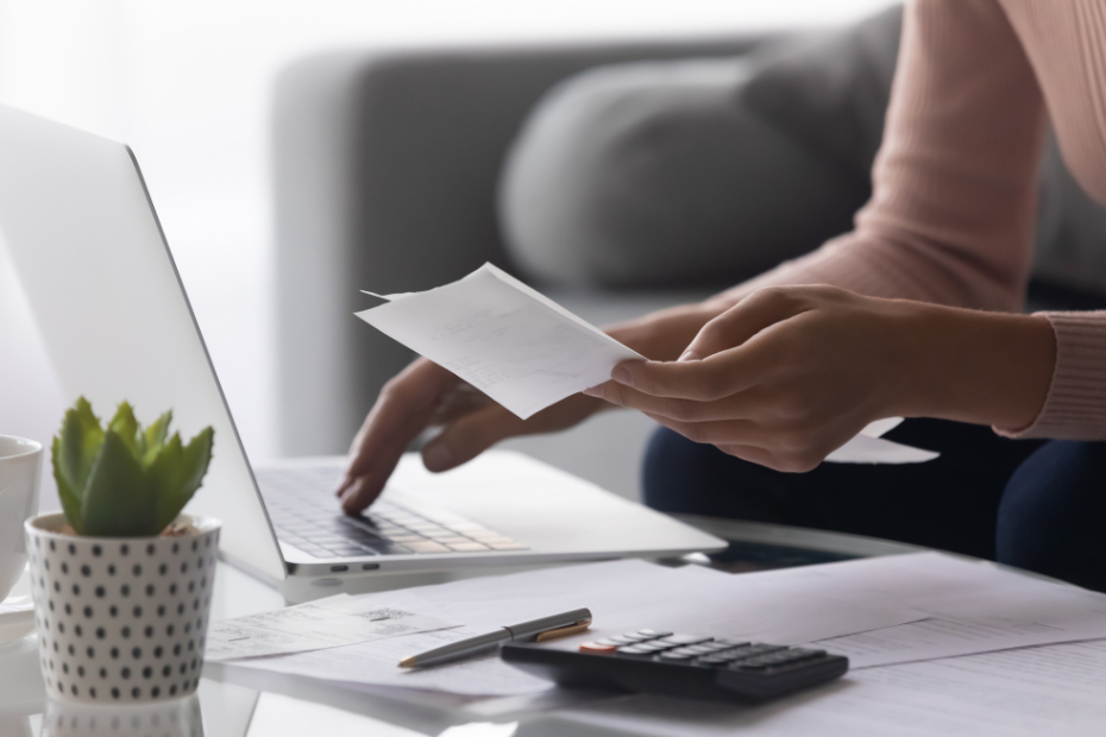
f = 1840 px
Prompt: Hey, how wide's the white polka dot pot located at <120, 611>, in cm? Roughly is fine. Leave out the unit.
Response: 6

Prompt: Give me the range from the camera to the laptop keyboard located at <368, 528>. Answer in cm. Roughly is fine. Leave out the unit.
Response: 93

